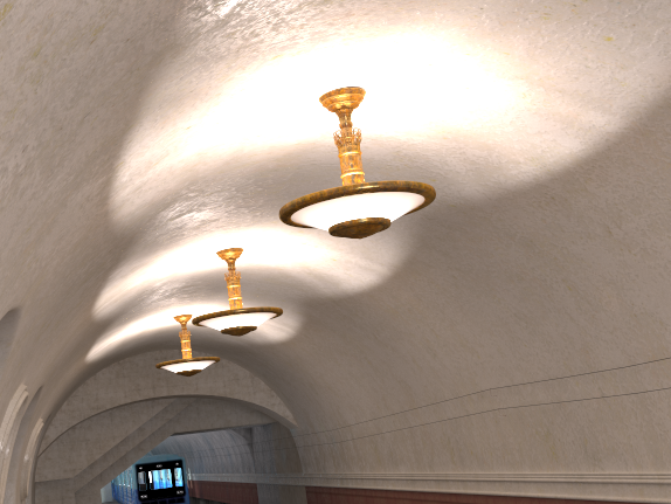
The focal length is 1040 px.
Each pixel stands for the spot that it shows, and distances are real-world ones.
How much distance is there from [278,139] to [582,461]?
4.67m

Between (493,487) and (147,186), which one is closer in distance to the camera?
(147,186)

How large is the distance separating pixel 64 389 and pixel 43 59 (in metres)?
14.3

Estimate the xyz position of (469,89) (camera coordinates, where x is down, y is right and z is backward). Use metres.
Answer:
(-1.04, 0.85, -6.87)

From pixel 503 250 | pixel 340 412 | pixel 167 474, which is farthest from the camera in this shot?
pixel 167 474

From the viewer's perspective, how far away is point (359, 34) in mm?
5889

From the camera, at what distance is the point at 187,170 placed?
738 cm

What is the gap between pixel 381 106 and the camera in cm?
720

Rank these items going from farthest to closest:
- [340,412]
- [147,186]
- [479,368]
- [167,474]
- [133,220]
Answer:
1. [167,474]
2. [340,412]
3. [479,368]
4. [133,220]
5. [147,186]

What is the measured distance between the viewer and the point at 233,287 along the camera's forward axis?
445 inches

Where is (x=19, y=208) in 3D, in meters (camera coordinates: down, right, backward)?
(-0.20, -1.43, -4.59)

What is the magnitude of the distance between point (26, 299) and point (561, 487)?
20.3 feet

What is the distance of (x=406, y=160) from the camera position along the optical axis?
8.30 m

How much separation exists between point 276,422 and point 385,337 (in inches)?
434

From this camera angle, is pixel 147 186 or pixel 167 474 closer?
pixel 147 186

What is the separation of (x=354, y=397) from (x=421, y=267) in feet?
19.8

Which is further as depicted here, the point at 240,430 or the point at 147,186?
the point at 240,430

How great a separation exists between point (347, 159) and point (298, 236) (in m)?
4.25

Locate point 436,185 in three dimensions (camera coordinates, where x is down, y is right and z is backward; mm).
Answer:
(-541, 821, -8695)

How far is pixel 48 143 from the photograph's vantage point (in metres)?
4.29

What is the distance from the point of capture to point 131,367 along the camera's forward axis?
20.3 m

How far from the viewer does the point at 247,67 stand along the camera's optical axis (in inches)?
226

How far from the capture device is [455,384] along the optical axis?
12.5 meters
